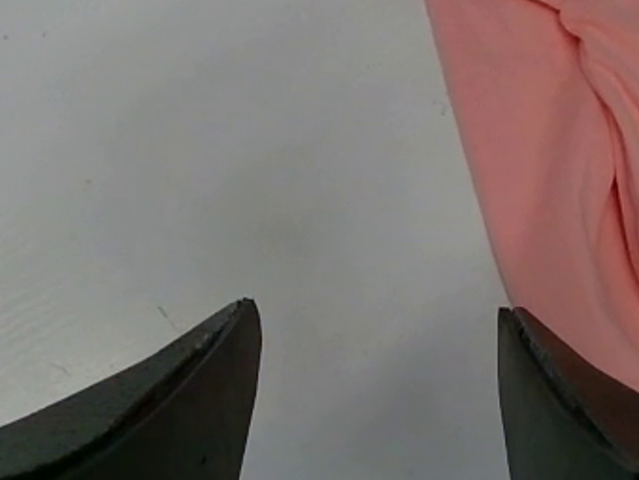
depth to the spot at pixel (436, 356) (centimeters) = 33
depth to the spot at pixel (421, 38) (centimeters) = 37
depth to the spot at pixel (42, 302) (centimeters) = 32
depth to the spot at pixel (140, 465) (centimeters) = 9
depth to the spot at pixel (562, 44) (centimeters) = 37
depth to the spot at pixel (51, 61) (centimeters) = 35
